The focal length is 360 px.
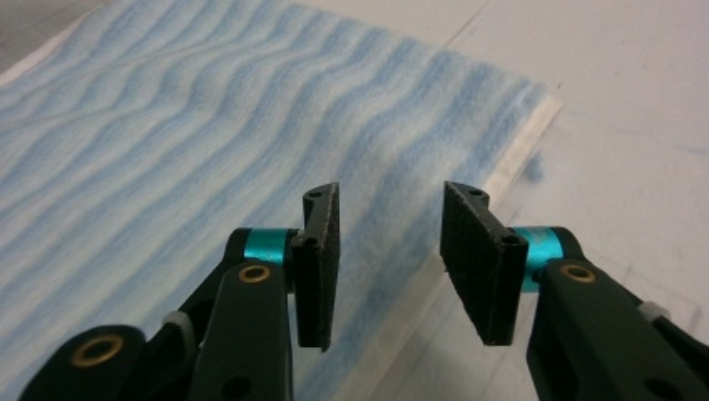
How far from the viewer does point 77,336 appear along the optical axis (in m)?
0.054

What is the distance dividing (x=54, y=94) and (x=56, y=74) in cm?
1.9

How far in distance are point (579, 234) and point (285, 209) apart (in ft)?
0.355

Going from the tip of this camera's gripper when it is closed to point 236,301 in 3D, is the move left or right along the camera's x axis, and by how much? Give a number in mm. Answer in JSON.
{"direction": "left", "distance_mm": 28}

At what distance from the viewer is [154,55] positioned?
0.691ft

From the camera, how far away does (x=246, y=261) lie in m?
0.077

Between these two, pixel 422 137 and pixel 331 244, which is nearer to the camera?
pixel 331 244

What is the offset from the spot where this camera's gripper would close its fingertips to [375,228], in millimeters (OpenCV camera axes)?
(-1, 4, 24)

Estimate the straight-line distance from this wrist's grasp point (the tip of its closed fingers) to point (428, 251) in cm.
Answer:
2.7

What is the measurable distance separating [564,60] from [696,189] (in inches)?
3.12

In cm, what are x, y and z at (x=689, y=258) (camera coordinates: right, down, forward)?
(11.0, 1.9, 11.8)

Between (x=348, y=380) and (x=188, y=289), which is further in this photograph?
(x=188, y=289)

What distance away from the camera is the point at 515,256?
0.069 m

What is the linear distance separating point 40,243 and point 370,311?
0.140 metres

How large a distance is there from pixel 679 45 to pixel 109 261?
0.878 feet

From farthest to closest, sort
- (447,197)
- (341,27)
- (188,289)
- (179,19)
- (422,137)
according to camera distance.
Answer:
1. (179,19)
2. (341,27)
3. (422,137)
4. (188,289)
5. (447,197)

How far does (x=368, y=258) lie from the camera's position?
13.0 centimetres

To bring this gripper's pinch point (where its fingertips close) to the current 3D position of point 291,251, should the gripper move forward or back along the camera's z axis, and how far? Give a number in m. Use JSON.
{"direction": "back", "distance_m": 0.041}

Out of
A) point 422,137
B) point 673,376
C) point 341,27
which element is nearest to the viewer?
point 673,376

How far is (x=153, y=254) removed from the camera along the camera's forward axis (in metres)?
0.141

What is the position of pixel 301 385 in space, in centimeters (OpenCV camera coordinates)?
(-1.6, 5.7, 11.1)

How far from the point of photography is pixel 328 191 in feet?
0.319

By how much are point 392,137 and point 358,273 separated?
6.3 cm

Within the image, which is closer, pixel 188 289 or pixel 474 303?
pixel 474 303

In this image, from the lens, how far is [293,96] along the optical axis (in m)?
0.180

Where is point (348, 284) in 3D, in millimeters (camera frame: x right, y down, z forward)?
(-2, 29, 126)

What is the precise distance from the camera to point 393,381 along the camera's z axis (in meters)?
0.109
